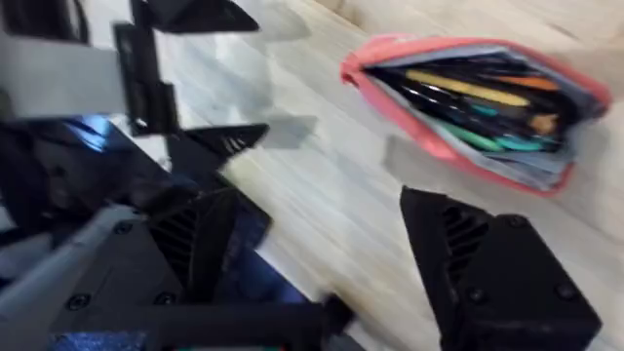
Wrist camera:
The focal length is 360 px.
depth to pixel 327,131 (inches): 18.0
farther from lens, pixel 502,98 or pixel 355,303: pixel 355,303
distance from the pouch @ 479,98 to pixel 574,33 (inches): 3.8
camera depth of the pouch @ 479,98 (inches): 13.4
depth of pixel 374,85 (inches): 12.8
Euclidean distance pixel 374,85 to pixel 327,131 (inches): 5.6
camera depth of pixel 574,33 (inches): 12.6
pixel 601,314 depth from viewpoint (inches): 14.1
